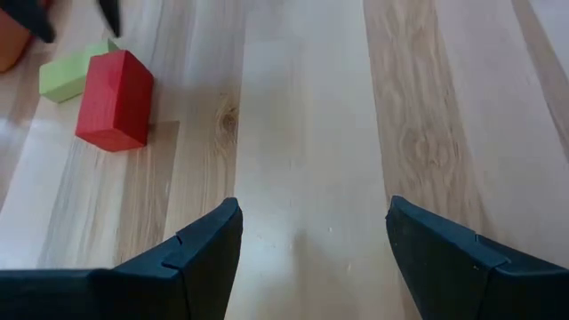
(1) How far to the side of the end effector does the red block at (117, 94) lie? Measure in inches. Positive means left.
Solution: 4.6
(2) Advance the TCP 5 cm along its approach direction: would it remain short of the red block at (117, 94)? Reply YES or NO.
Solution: YES
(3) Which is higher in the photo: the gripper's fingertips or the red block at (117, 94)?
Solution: the red block at (117, 94)
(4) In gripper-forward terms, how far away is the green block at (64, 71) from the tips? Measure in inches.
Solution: 5.3
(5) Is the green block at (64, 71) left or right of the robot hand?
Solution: left
